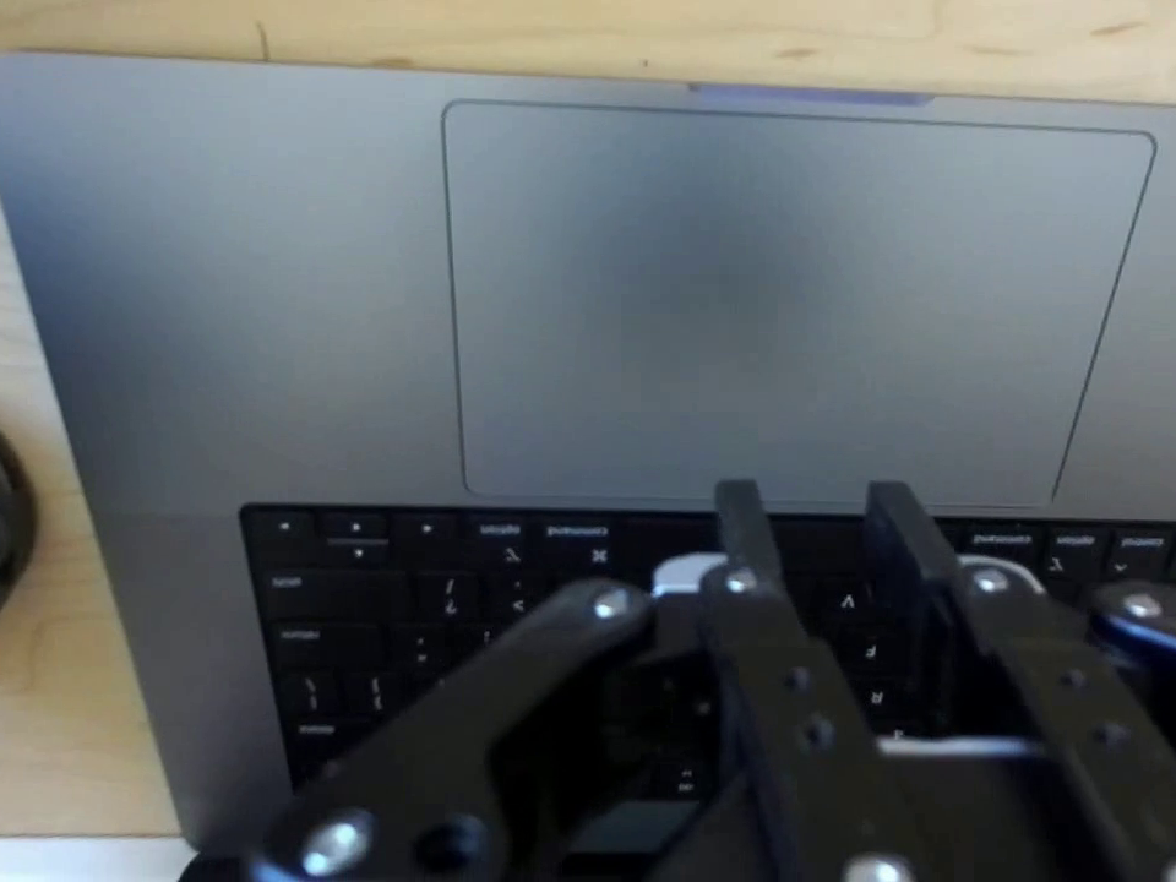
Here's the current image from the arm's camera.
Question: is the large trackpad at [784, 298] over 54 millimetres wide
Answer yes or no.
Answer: Yes

